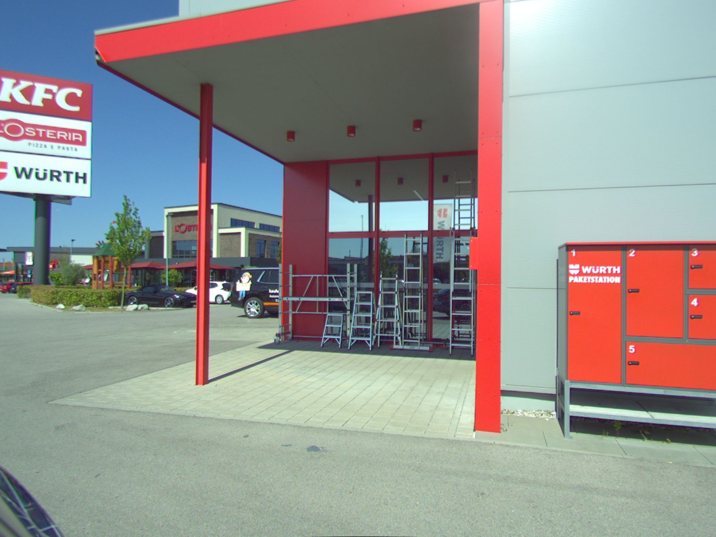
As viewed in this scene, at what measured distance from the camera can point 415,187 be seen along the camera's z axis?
12972 mm

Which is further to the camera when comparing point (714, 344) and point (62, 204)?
point (62, 204)

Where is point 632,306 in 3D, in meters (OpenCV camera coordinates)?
(2.31, 0.31, 3.71)

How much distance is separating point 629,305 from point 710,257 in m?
0.71

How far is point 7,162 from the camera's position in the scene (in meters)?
39.7

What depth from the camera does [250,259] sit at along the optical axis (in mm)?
40965

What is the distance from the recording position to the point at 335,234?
9.96 metres

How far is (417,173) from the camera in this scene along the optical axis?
1114cm

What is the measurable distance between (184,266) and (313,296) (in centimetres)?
2884

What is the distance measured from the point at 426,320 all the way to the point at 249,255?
1508 inches

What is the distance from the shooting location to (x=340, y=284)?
9897 mm

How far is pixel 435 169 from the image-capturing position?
10.8 m

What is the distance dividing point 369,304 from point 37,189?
1711 inches

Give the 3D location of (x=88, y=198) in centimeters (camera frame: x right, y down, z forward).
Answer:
(-2518, -638, 4214)

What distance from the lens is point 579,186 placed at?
14.6 ft

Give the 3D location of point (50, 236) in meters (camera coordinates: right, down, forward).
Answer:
(-28.78, -2.96, 42.28)

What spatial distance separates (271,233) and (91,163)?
59.2ft

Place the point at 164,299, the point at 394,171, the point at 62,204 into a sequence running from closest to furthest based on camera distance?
the point at 394,171 < the point at 164,299 < the point at 62,204

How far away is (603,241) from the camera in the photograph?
3.79 metres

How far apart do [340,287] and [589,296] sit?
258 inches

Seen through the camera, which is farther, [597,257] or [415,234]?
[415,234]

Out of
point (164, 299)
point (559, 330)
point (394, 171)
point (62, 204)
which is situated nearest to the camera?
point (559, 330)

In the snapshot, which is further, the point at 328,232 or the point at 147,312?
the point at 147,312
